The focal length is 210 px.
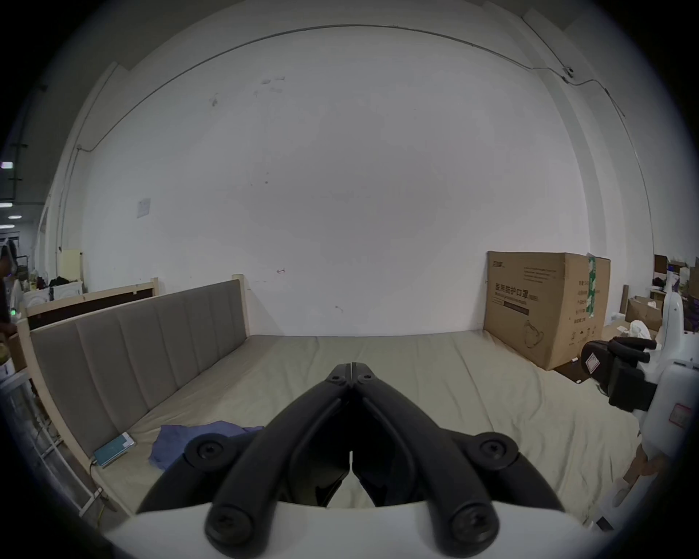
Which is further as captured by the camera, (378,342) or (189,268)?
(189,268)

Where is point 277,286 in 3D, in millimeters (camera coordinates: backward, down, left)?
(-1165, 38, 424)

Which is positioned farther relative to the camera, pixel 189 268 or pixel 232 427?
pixel 189 268

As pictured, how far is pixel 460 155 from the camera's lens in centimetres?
102.5

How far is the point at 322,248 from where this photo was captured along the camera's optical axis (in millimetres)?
1134

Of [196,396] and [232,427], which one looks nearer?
[232,427]

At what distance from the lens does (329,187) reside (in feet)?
3.585

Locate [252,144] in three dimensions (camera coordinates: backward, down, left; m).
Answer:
(-1.063, -0.886, 0.632)

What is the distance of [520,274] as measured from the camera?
0.805 meters

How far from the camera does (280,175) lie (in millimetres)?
1089

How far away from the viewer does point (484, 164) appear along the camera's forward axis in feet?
3.340

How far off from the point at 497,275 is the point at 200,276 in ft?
6.183

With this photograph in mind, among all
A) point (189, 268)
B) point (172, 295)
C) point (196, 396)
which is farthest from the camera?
point (189, 268)

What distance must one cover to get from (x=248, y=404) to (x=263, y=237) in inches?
35.54

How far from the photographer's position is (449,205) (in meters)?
1.079

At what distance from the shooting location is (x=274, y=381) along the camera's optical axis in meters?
0.691

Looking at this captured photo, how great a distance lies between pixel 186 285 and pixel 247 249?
1.921ft

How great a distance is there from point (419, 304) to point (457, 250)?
396 millimetres

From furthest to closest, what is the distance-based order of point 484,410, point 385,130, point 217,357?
point 385,130 → point 217,357 → point 484,410

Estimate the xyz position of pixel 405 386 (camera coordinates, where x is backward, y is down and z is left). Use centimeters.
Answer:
(-65.4, 37.5, -19.5)

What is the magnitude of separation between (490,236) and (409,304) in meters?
0.689

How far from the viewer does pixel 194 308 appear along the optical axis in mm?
706

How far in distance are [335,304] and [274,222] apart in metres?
0.589
